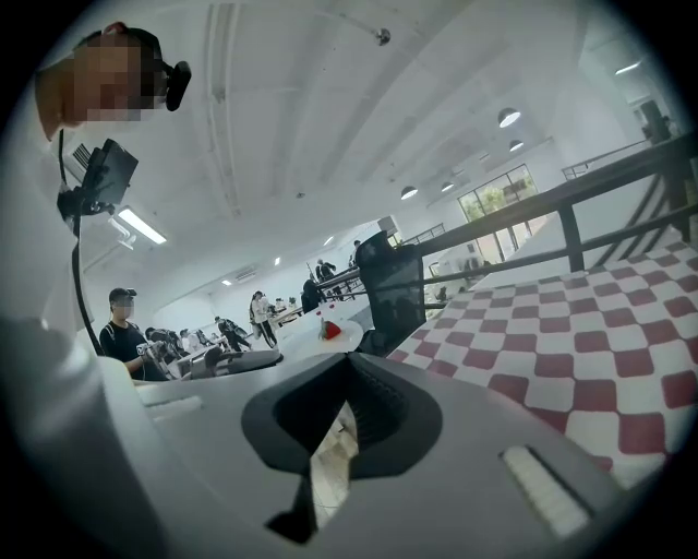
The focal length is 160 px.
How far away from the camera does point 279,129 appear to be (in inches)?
85.39

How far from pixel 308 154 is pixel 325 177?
1082 millimetres

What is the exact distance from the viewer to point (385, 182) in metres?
5.14

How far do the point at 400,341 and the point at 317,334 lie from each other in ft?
2.16

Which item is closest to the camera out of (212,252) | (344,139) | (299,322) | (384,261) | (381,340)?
(381,340)

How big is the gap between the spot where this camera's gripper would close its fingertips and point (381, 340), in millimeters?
835

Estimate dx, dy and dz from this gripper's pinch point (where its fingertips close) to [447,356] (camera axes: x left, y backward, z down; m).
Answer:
(-0.296, -0.318, 0.185)

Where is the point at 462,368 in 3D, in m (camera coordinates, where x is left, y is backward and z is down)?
(-0.293, -0.351, 0.240)

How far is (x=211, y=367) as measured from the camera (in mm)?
203

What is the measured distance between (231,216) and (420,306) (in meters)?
4.80

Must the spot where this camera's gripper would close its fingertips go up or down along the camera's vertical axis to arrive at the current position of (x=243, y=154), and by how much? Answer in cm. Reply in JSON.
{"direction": "up", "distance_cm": 226.3}

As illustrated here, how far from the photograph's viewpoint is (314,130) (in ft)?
8.31

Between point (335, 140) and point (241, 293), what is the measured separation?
5.20 meters

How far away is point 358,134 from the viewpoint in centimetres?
302.7

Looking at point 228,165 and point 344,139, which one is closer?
point 228,165

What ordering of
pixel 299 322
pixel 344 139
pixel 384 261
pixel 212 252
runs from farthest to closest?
pixel 212 252, pixel 344 139, pixel 299 322, pixel 384 261

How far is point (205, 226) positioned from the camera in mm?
3385

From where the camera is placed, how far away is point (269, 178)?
323.1 cm

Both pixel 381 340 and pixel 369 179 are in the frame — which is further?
pixel 369 179

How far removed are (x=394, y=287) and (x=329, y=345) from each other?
79.6 cm

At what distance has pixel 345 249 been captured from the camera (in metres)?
5.73

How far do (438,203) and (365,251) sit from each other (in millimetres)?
6879

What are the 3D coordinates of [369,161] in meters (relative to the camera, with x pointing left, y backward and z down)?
(-0.509, -4.050, -3.226)

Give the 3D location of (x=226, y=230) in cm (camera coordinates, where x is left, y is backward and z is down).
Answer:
(329.2, -368.5, -121.1)

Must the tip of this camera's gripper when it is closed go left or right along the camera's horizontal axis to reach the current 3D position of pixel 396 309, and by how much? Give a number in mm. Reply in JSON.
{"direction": "right", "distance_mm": 295}

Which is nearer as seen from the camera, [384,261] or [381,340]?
[381,340]

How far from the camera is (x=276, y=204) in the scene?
13.273 feet
